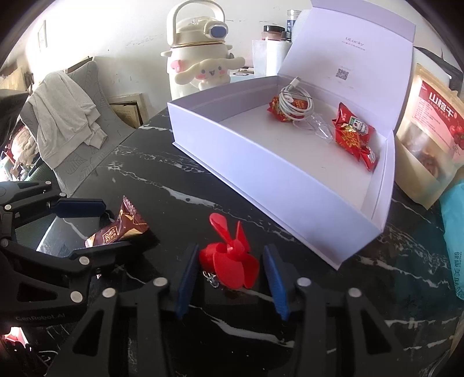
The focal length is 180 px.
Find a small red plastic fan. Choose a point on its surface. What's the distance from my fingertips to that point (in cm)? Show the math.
Where the fingertips would meet: pixel (232, 249), depth ≈ 12.9 cm
Small red plastic fan: pixel (235, 267), depth ≈ 9.6 cm
Forward = object depth - fingertip depth = 9.6 - 12.9 = -3.3 cm
Right of the fingertips ≈ 0.2 cm
Down from the fingertips ≈ 0.1 cm
Total distance = √(forward² + right² + down²) = √((-3.3)² + 0.2² + 0.1²) = 3.3 cm
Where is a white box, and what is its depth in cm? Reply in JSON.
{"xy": [303, 181], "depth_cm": 9.7}
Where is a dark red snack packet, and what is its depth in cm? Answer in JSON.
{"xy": [345, 115], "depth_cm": 18.7}
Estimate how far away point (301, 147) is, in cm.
20.1
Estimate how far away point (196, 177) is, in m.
0.173
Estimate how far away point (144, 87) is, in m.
0.604
